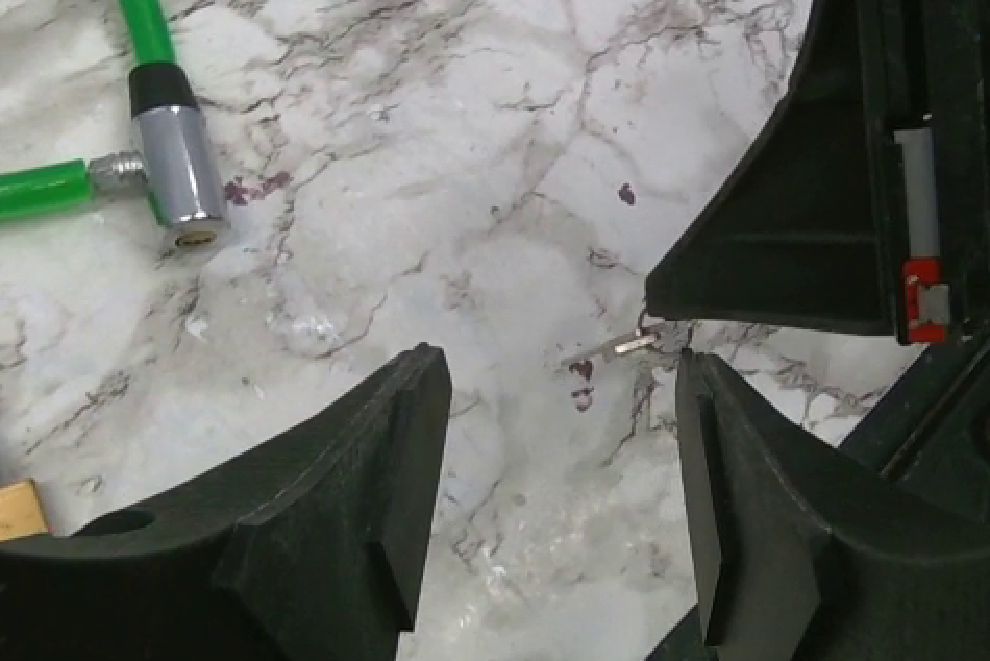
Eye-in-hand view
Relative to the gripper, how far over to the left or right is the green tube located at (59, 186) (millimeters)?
Around 149 mm left.
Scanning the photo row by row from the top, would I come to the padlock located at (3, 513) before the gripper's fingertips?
No.
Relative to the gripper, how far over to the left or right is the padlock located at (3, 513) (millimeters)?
Around 143 mm left.
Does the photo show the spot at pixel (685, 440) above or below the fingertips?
The spot at pixel (685, 440) appears below the fingertips in the photo.
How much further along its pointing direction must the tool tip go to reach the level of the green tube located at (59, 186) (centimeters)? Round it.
9 cm along the approach axis.
